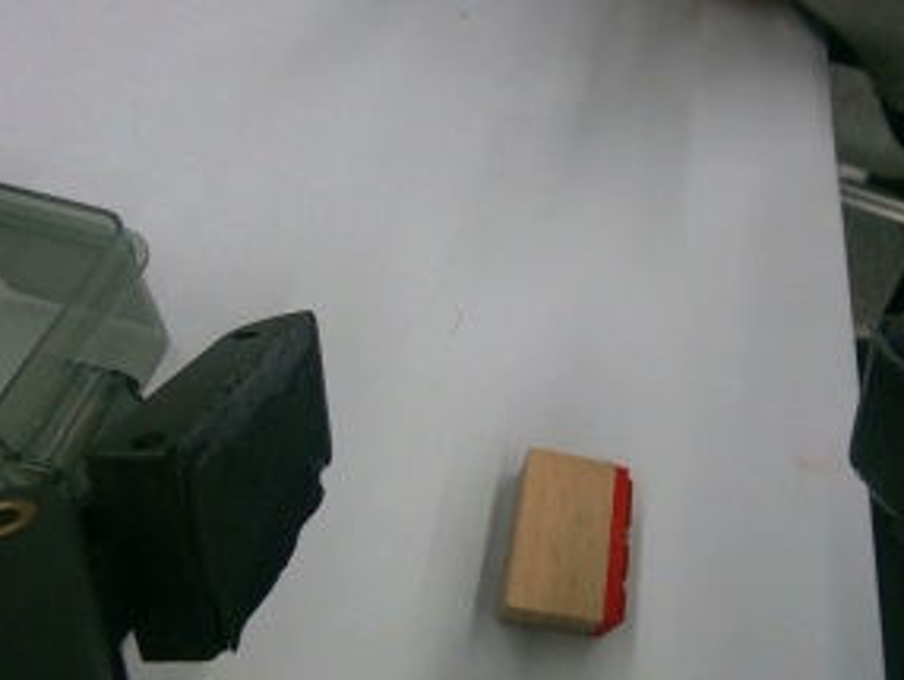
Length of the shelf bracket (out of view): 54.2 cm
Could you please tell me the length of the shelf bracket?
The shelf bracket is 54.2 cm long.
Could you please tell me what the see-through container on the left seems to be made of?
Clear plastic
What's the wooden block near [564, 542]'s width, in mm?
25 mm
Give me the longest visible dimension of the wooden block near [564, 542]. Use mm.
37 mm
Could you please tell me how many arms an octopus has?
An octopus has eight arms.
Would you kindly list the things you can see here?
I can see a block with a red side, a clear container, dark gripper fingers and a white tabletop.
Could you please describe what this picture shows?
A small wooden block with a red layer on one side rests on a white surface, with dark gripper fingers at the edges and a clear container on the left.
